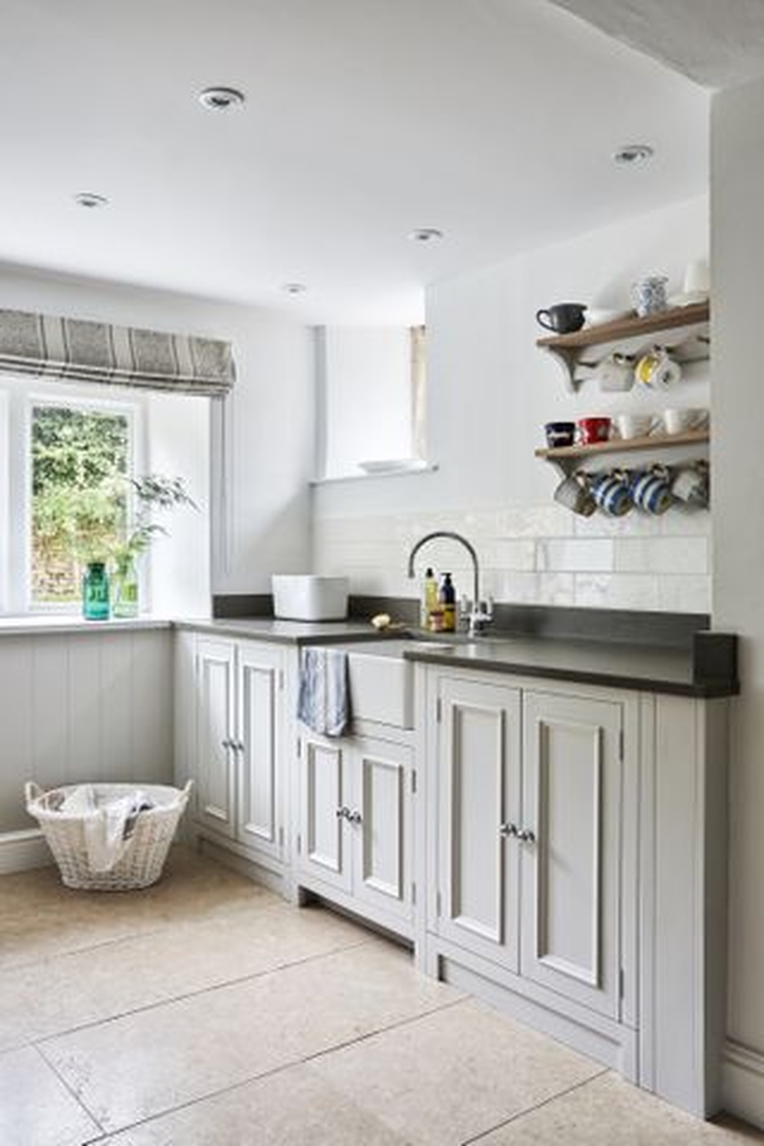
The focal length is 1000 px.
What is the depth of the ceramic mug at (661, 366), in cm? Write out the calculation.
Edges: (635, 368), (681, 368)
Real span: about 13.7 cm
Apparent span = 681 - 635 = 46 px
Depth = focal length * real span / apparent span = 1000 * 13.7 / 46 = 297.8 cm
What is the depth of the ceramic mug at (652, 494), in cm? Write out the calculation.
Edges: (652, 467), (652, 514)
Real span: about 13.9 cm
Apparent span = 514 - 467 = 47 px
Depth = focal length * real span / apparent span = 1000 * 13.9 / 47 = 295.7 cm
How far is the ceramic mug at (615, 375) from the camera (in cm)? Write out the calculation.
Edges: (616, 353), (616, 393)
Real span: about 12.2 cm
Apparent span = 393 - 353 = 40 px
Depth = focal length * real span / apparent span = 1000 * 12.2 / 40 = 305.0 cm
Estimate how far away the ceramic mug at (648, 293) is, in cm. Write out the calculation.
Edges: (650, 275), (650, 316)
Real span: about 11.9 cm
Apparent span = 316 - 275 = 41 px
Depth = focal length * real span / apparent span = 1000 * 11.9 / 41 = 290.2 cm
